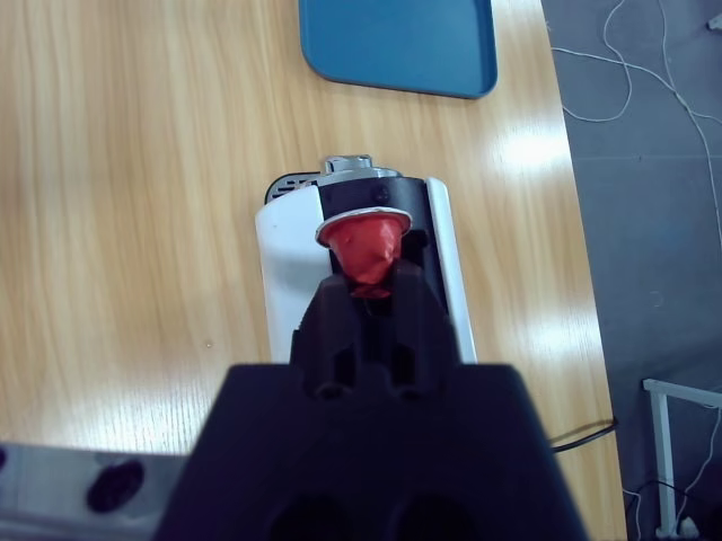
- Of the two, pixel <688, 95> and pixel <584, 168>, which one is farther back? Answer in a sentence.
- Of pixel <688, 95> and pixel <584, 168>, the more remote from the camera is pixel <688, 95>.
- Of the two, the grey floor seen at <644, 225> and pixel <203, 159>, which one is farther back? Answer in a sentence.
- Of the grey floor seen at <644, 225> and pixel <203, 159>, the more remote from the camera is the grey floor seen at <644, 225>.
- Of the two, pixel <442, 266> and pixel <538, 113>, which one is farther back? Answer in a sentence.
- Of pixel <442, 266> and pixel <538, 113>, the more remote from the camera is pixel <538, 113>.
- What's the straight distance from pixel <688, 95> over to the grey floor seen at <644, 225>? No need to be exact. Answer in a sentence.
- Going straight from pixel <688, 95> to the grey floor seen at <644, 225> covers 84 cm.
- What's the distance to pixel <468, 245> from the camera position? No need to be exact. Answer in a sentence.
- The range from the camera to pixel <468, 245> is 40 cm.
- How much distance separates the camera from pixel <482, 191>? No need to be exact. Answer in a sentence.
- The camera sees pixel <482, 191> at a depth of 41 cm.
